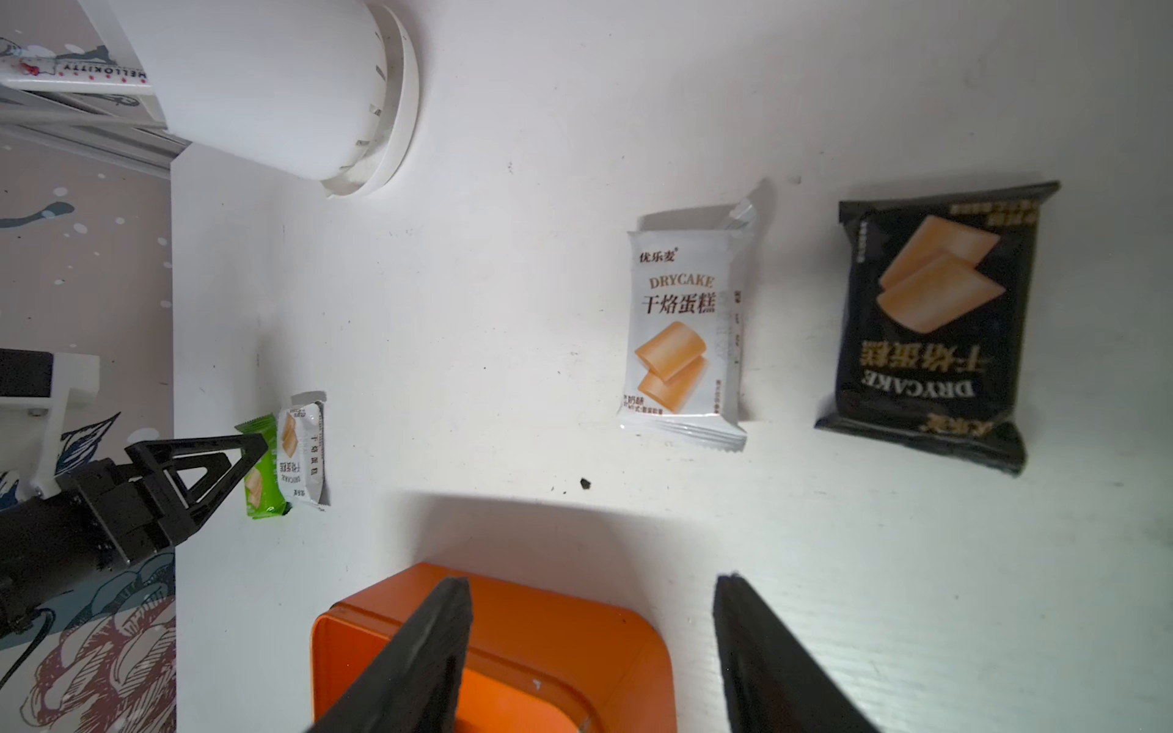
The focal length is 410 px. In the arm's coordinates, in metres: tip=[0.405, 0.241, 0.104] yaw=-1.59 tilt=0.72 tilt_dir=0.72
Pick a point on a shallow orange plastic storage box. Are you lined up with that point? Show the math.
Shallow orange plastic storage box: pixel (568, 665)
Spot straight below the gripper: (700, 502)
Offset right in the picture ~ -0.040 m
Offset up in the picture ~ -0.056 m
Picture right, in the arm's axes = (cos(yaw), sin(yaw)) = (cos(-1.59), sin(-1.59)) = (-0.019, -1.000)
Picture up, in the arm's axes = (-sin(yaw), cos(yaw)) = (1.000, -0.019)
Move = offset right * picture right + offset up * picture up = -0.040 * (-0.019, -1.000) + (-0.056) * (1.000, -0.019) = (-0.055, 0.041) m
Goal = tip + move = (0.405, 0.241) + (-0.055, 0.041) = (0.350, 0.282) m
Length of the move = sqrt((-0.055)**2 + 0.041**2) = 0.069 m
Lined up (within 0.02 m)? 0.069 >= 0.02, so no
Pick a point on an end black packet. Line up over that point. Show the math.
End black packet: pixel (938, 286)
Spot straight below the gripper: (700, 502)
Offset right in the picture ~ 0.078 m
Offset up in the picture ~ 0.075 m
Picture right, in the arm's axes = (cos(yaw), sin(yaw)) = (cos(-1.59), sin(-1.59)) = (-0.019, -1.000)
Picture up, in the arm's axes = (-sin(yaw), cos(yaw)) = (1.000, -0.019)
Move = offset right * picture right + offset up * picture up = 0.078 * (-0.019, -1.000) + 0.075 * (1.000, -0.019) = (0.074, -0.079) m
Goal = tip + move = (0.405, 0.241) + (0.074, -0.079) = (0.479, 0.162) m
Length of the move = sqrt(0.074**2 + (-0.079)**2) = 0.108 m
Already lined up (within 0.02 m)? 0.108 >= 0.02, so no
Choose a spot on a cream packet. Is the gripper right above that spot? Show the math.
Cream packet: pixel (682, 385)
Spot straight below the gripper: (700, 502)
Offset right in the picture ~ -0.003 m
Offset up in the picture ~ 0.046 m
Picture right, in the arm's axes = (cos(yaw), sin(yaw)) = (cos(-1.59), sin(-1.59)) = (-0.019, -1.000)
Picture up, in the arm's axes = (-sin(yaw), cos(yaw)) = (1.000, -0.019)
Move = offset right * picture right + offset up * picture up = -0.003 * (-0.019, -1.000) + 0.046 * (1.000, -0.019) = (0.046, 0.002) m
Goal = tip + move = (0.405, 0.241) + (0.046, 0.002) = (0.451, 0.243) m
Length of the move = sqrt(0.046**2 + 0.002**2) = 0.046 m
Lined up (within 0.02 m)? 0.046 >= 0.02, so no
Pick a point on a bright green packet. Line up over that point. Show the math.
Bright green packet: pixel (263, 495)
Spot straight below the gripper: (700, 502)
Offset right in the picture ~ -0.361 m
Offset up in the picture ~ -0.043 m
Picture right, in the arm's axes = (cos(yaw), sin(yaw)) = (cos(-1.59), sin(-1.59)) = (-0.019, -1.000)
Picture up, in the arm's axes = (-sin(yaw), cos(yaw)) = (1.000, -0.019)
Move = offset right * picture right + offset up * picture up = -0.361 * (-0.019, -1.000) + (-0.043) * (1.000, -0.019) = (-0.036, 0.362) m
Goal = tip + move = (0.405, 0.241) + (-0.036, 0.362) = (0.369, 0.603) m
Length of the move = sqrt((-0.036)**2 + 0.362**2) = 0.364 m
Already lined up (within 0.02 m)? 0.364 >= 0.02, so no
